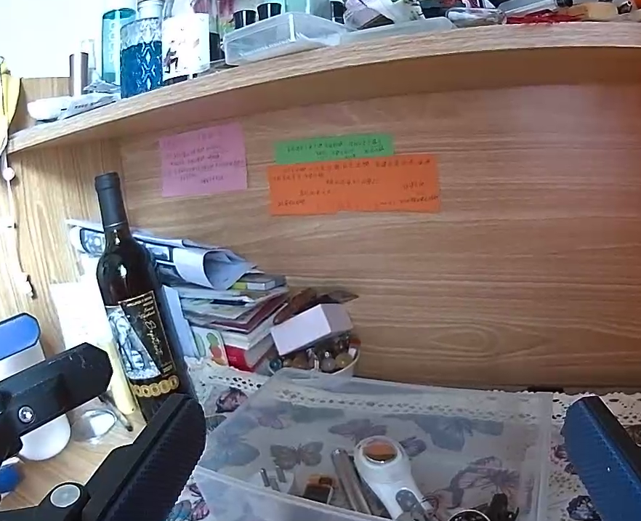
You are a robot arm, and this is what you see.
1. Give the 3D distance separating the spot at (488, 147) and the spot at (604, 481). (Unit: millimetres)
408mm
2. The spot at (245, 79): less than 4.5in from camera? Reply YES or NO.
NO
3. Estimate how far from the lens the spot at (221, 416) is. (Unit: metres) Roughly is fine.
0.46m
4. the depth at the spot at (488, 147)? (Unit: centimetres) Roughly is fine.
43cm
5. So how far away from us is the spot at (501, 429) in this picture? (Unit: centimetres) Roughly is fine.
39cm
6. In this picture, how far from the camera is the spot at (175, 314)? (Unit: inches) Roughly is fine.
19in
